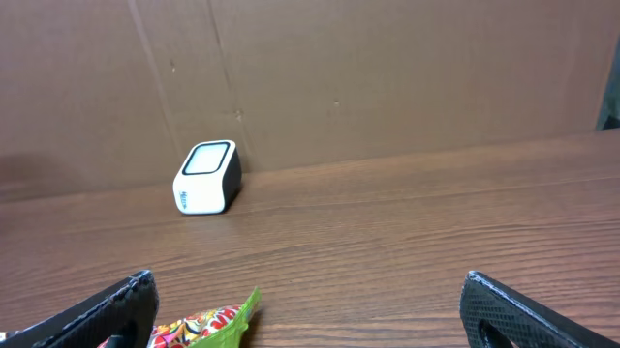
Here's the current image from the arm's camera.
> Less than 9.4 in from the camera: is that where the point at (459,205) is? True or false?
False
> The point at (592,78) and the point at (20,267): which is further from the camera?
The point at (592,78)
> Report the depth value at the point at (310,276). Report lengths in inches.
Around 14.1 in
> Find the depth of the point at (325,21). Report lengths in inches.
Around 21.1 in
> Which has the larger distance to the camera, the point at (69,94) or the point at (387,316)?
The point at (69,94)
